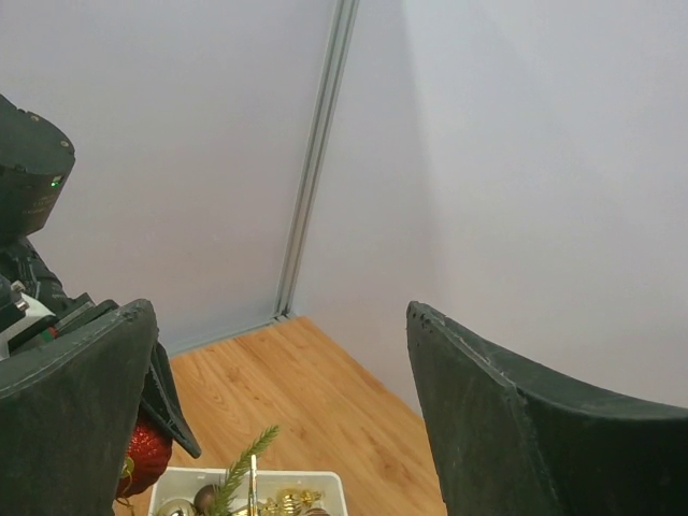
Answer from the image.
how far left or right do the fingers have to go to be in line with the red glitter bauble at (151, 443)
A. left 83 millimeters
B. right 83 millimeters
A
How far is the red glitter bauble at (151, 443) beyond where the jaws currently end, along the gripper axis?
7 millimeters.
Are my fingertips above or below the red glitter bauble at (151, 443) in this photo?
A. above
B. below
A
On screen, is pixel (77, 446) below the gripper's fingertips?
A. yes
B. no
A
